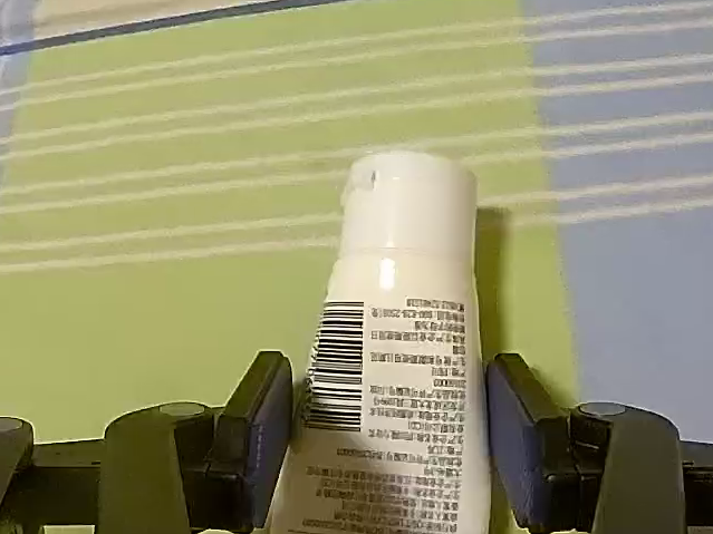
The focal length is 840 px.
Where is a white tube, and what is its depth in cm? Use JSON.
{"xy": [381, 507], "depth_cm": 12.6}
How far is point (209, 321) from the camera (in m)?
0.189
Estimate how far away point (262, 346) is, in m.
0.185
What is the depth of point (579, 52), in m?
0.211
